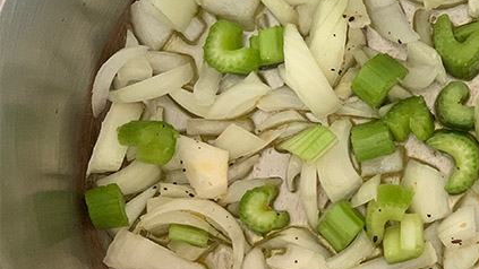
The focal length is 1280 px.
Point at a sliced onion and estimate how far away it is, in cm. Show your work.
Pixel: (212, 217)
Opposite edges: (171, 200), (244, 252)
Size in pixels = √((244 − 171)² + (252 − 200)²) = 90 px
True size ≈ 3.9 cm
Distance = focal length × true size / size in pixels = 1280 × 3.9 / 90 = 55.5 cm
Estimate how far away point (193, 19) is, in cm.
58.4
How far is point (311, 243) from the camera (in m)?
0.57
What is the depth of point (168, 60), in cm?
57.8
